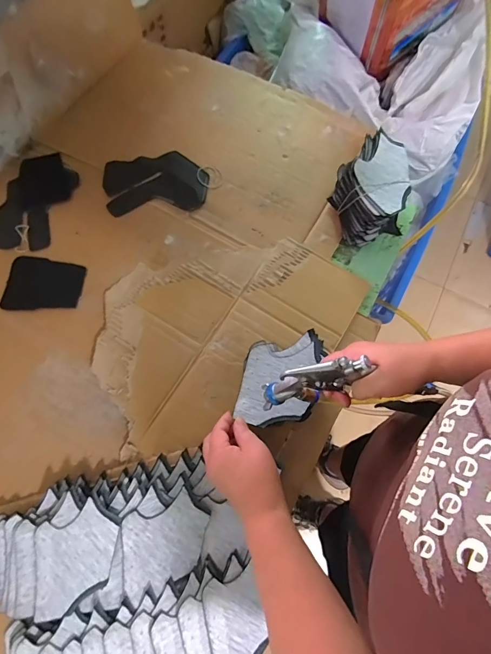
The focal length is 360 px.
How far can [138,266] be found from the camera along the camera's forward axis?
60.9 cm

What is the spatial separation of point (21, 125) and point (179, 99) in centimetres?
29.7

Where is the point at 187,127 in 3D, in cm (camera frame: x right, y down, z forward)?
(-11.4, -39.4, 70.6)

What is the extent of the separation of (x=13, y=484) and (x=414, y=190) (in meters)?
1.099

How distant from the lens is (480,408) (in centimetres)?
24.7

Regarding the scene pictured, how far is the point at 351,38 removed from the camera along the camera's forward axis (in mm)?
787

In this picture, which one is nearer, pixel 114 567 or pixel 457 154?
pixel 114 567

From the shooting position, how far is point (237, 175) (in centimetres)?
68.1

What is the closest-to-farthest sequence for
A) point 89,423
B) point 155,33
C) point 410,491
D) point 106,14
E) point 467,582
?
point 467,582, point 410,491, point 89,423, point 106,14, point 155,33

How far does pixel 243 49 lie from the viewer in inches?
43.61

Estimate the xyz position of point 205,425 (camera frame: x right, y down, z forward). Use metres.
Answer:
(-0.059, 0.147, 0.534)

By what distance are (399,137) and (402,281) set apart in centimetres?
33.7

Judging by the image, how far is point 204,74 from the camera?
0.751 metres

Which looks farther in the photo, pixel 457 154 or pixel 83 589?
pixel 457 154

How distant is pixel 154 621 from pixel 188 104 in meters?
0.850

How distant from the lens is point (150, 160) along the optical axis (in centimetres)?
68.2

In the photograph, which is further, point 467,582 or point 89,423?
point 89,423

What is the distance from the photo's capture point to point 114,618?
16.75 inches

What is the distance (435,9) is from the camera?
73.4 cm

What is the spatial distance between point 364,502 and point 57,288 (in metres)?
0.554

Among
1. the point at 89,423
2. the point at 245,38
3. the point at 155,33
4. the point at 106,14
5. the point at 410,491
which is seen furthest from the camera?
the point at 245,38

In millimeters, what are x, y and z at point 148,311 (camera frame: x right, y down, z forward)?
(-156, -26, 579)

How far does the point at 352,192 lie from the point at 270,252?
0.165 m
